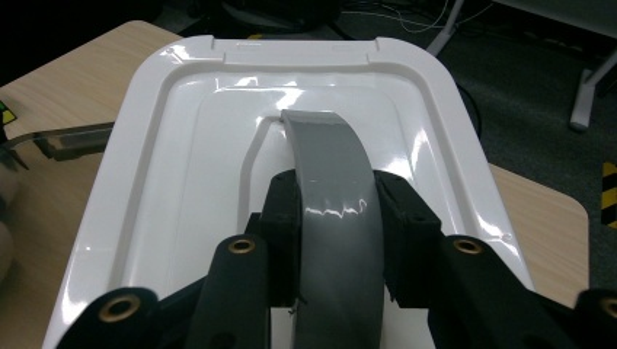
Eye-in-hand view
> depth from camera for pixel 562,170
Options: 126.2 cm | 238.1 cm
126.2 cm
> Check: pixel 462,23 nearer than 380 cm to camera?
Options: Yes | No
Yes
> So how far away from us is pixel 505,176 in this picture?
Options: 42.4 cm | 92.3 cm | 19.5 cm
42.4 cm
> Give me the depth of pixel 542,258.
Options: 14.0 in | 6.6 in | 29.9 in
14.0 in
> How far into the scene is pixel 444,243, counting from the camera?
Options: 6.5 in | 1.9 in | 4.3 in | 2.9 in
2.9 in
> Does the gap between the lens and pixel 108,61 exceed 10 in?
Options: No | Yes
Yes
